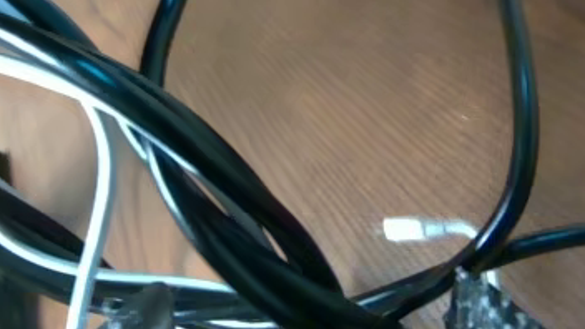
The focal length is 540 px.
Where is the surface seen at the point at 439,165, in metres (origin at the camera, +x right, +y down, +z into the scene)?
(0.069, 0.000, 0.252)

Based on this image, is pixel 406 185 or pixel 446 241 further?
pixel 406 185

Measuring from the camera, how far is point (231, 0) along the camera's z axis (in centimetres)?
43.6

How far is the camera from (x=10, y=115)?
67.5 cm

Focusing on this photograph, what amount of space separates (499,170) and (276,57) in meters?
0.184

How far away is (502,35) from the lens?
256 millimetres

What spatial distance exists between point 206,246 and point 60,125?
509mm

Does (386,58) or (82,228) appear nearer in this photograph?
(386,58)

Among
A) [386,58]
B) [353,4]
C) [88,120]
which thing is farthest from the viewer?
[88,120]

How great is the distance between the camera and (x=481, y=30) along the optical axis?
0.265m

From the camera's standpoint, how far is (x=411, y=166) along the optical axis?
0.262 m

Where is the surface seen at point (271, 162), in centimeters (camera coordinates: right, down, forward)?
(-1.2, -0.2, 32.8)

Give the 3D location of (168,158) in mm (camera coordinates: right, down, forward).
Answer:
(-24, -1, 106)

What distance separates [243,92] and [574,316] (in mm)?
249

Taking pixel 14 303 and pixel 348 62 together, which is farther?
pixel 14 303

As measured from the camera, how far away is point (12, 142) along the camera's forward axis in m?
0.631

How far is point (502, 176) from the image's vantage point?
23.0 centimetres

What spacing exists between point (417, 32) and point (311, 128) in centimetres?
8.1

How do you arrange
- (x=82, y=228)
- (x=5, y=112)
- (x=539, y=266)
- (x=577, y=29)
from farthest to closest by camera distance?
(x=5, y=112), (x=82, y=228), (x=577, y=29), (x=539, y=266)

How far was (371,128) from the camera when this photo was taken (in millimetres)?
287

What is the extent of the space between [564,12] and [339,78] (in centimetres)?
12.5

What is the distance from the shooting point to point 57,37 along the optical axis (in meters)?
0.100

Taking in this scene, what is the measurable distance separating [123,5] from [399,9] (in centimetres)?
37.5
